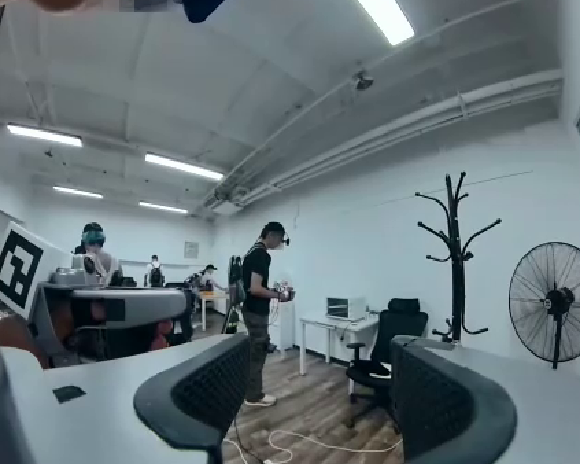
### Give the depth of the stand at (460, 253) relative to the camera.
69.9 centimetres

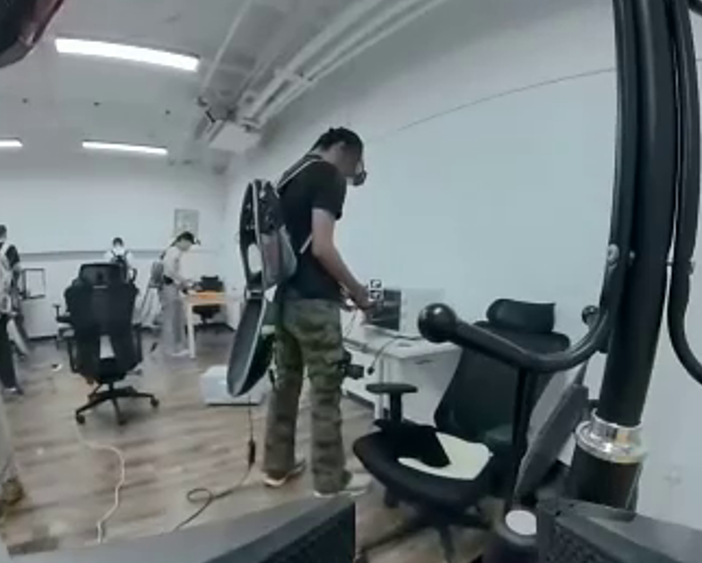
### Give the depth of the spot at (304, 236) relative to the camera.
136.9 centimetres

